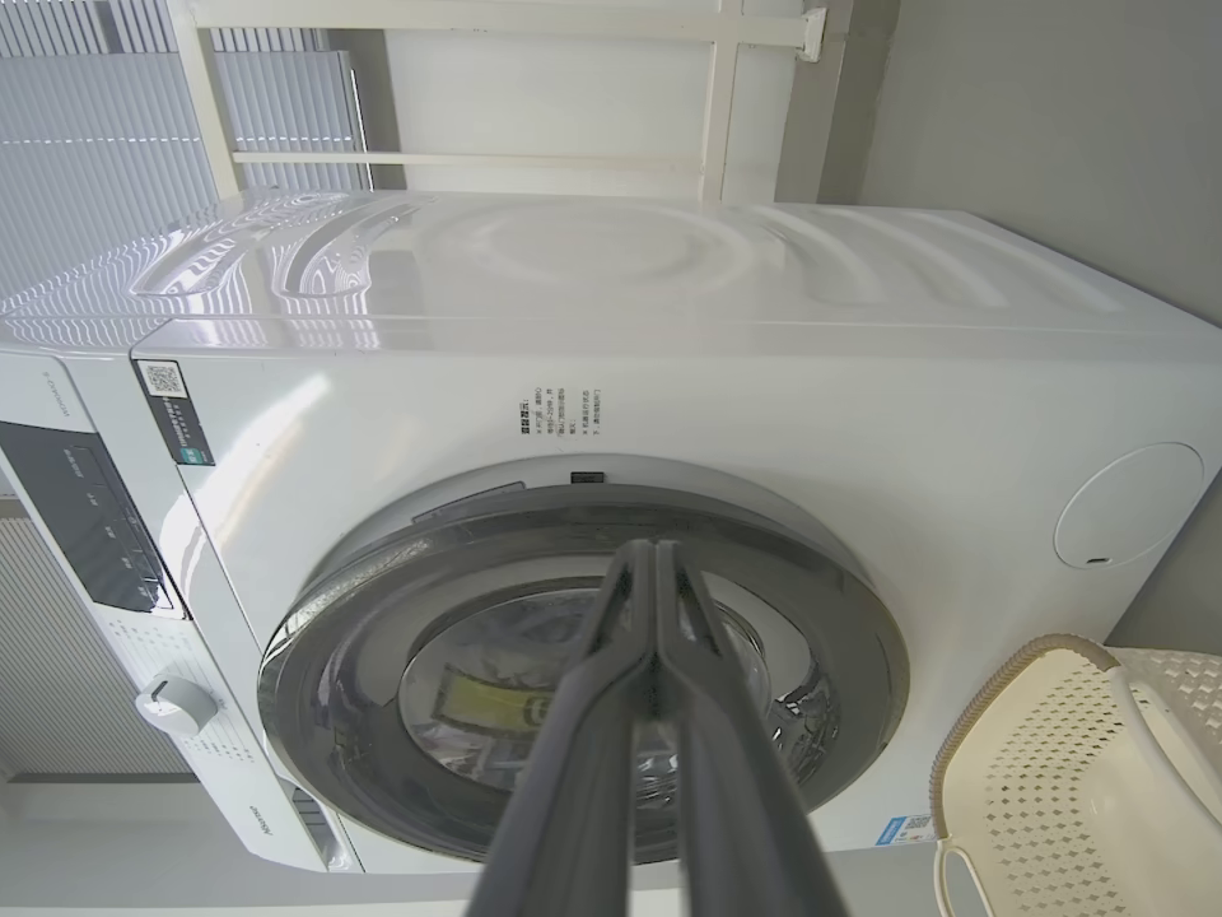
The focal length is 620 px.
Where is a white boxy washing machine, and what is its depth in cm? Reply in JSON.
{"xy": [345, 412], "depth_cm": 33.7}
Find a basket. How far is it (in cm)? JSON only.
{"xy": [1080, 804], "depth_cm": 52.6}
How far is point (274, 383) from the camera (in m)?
0.319
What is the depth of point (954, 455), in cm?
38.4
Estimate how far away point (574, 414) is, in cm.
34.9
